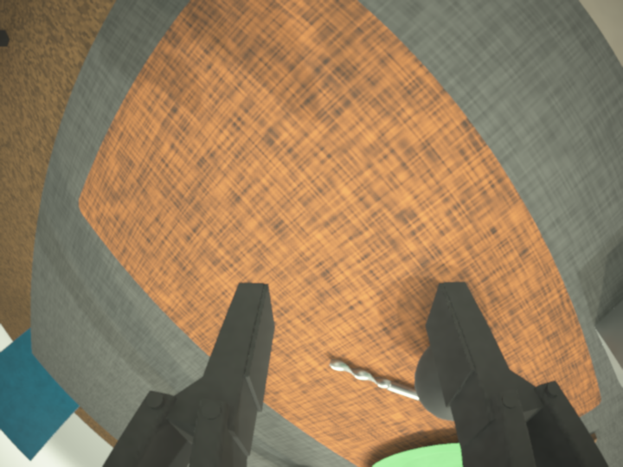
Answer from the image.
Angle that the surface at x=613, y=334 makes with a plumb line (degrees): 0
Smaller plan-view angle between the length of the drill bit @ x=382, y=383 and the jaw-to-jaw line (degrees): 22
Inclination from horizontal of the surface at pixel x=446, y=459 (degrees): 0
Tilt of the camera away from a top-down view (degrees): 26
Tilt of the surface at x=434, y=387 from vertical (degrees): 40
